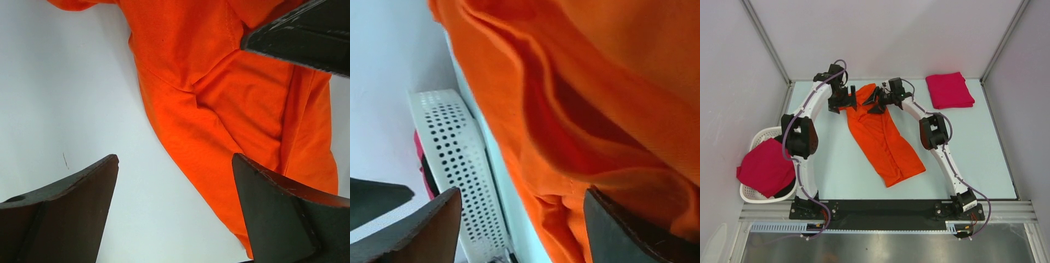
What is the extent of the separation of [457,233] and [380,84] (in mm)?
523

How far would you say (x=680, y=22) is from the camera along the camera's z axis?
0.072 metres

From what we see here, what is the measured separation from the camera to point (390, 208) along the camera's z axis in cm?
28.1

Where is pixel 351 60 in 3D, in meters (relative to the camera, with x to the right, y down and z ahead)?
(-0.288, -0.118, 0.547)

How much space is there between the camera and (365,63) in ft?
1.832

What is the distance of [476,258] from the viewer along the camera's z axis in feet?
1.931

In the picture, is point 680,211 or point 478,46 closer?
point 680,211

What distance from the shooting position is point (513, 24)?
13.7cm

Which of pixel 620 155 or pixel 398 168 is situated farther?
pixel 398 168

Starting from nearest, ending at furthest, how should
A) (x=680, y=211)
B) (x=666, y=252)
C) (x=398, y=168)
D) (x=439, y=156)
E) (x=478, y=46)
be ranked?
(x=666, y=252) → (x=680, y=211) → (x=478, y=46) → (x=439, y=156) → (x=398, y=168)

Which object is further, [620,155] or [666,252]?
[620,155]

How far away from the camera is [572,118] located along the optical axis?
0.122 metres

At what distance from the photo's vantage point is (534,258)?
1.536ft

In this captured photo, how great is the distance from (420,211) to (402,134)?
1.942 feet

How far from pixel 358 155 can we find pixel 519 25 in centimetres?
60.3

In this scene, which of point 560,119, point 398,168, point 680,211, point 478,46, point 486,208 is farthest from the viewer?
point 398,168

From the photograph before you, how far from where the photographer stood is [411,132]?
2.175 feet

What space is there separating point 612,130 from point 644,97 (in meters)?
0.021

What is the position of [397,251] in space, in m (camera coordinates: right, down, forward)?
(-0.030, 0.028, 0.074)

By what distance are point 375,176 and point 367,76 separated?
0.719 ft

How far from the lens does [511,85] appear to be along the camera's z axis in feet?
0.628

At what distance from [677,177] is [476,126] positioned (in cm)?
42.7

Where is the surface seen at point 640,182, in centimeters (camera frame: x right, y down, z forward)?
(3.8, 1.7, 10.8)
